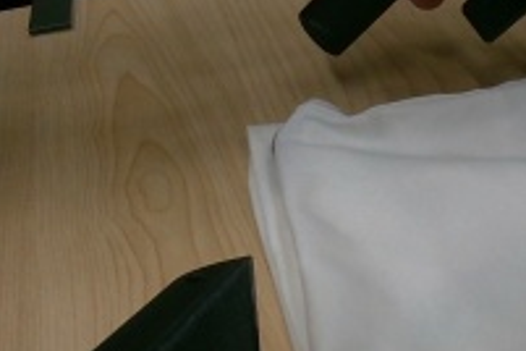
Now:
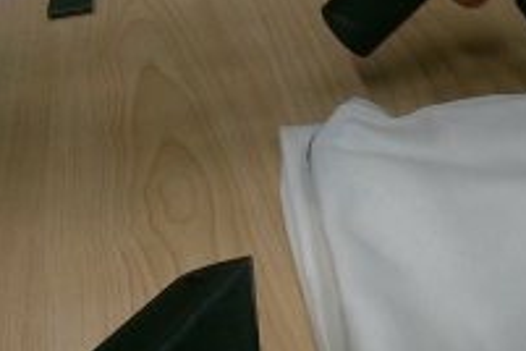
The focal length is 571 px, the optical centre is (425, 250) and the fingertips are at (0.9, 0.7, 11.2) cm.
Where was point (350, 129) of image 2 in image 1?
[309, 126]
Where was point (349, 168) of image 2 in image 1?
[309, 160]
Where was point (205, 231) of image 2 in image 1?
[181, 219]
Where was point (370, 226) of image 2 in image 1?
[328, 208]
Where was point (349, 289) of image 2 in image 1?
[309, 261]
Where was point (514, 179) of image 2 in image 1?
[455, 166]
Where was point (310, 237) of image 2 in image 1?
[275, 218]
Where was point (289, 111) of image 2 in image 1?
[255, 112]
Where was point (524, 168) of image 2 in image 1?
[465, 157]
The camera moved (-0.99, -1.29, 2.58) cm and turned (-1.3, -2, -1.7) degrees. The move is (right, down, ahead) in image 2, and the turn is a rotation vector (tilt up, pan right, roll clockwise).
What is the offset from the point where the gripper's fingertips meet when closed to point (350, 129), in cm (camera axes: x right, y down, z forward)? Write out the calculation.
Match in image 1: (309, 126)
Lens distortion: small
Corrected for the turn = (309, 126) rotated by (1.3, 2, 1.7) degrees = (333, 110)
Disparity in y = 110 - 129 = -19 px
Pixels from centre = 110 - 250 = -140 px
Depth = (focal length · move down - pixels from centre · move ahead) / disparity = (571 · (-1.29) - (-140) · 2.58) / (-19) = (-736.59 - (-361.2)) / (-19) = -375.39 / (-19) = 19.8 cm
Right of the camera = (x - centre x) · depth / focal length = (350 - 425) · 19.8 / 571 = -2.6 cm
Down from the camera = (y - centre y) · depth / focal length = (129 - 250) · 19.8 / 571 = -4.2 cm
Offset = (right, down, depth) - fingertips = (-2.6, -4.2, 19.8) - (0.9, 0.7, 11.2) = (-3.5, -4.9, 8.6) cm
Between the fingers? no
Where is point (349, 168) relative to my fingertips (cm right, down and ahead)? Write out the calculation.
Match in image 1: (309, 160)
Lens distortion: small
Corrected for the turn = (309, 160) rotated by (1.3, 2, 1.7) degrees = (332, 144)
Disparity in y = 144 - 168 = -24 px
Pixels from centre = 144 - 250 = -106 px
Depth = (focal length · move down - pixels from centre · move ahead) / disparity = (571 · (-1.29) - (-106) · 2.58) / (-24) = (-736.59 - (-273.48)) / (-24) = -463.11 / (-24) = 19.3 cm
Right of the camera = (x - centre x) · depth / focal length = (349 - 425) · 19.3 / 571 = -2.6 cm
Down from the camera = (y - centre y) · depth / focal length = (168 - 250) · 19.3 / 571 = -2.8 cm
Offset = (right, down, depth) - fingertips = (-2.6, -2.8, 19.3) - (0.9, 0.7, 11.2) = (-3.5, -3.5, 8.1) cm
Between the fingers? no
